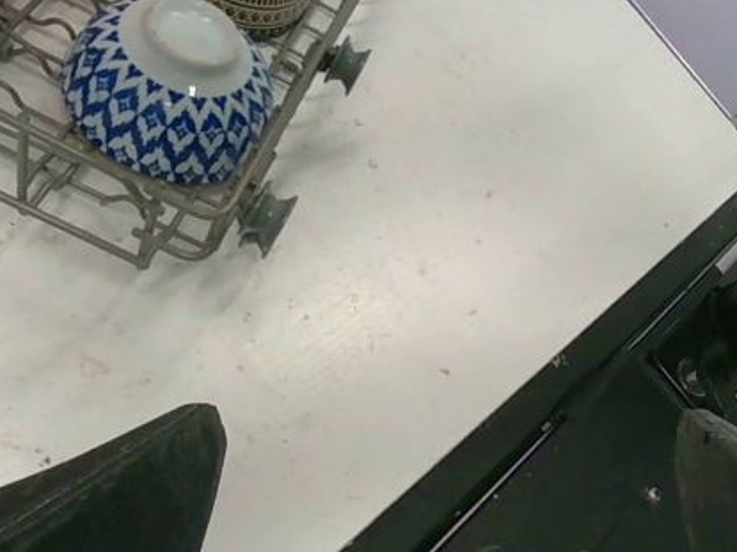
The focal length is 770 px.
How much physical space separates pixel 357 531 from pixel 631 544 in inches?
7.12

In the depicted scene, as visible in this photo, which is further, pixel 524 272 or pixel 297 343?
pixel 524 272

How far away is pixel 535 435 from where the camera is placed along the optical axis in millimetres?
471

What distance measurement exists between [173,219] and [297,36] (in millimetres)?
180

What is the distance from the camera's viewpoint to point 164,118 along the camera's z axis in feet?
1.386

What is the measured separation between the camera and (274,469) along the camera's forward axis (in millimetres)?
398

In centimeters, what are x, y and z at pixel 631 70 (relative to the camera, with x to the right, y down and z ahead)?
(24.7, -19.3, 70.8)

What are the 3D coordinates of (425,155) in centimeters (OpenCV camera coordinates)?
(4.2, -8.4, 54.9)

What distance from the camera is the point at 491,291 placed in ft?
1.677

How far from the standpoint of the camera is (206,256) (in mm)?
444

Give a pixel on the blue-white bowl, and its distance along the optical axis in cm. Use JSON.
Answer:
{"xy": [169, 86], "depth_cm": 42.0}

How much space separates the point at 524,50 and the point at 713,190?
8.35 inches

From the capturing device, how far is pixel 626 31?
0.738 m

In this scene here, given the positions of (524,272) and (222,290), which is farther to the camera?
(524,272)

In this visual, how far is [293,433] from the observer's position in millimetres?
411

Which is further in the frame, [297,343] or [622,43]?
[622,43]

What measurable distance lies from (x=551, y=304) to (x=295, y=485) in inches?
8.97

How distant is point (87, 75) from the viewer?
0.428 meters
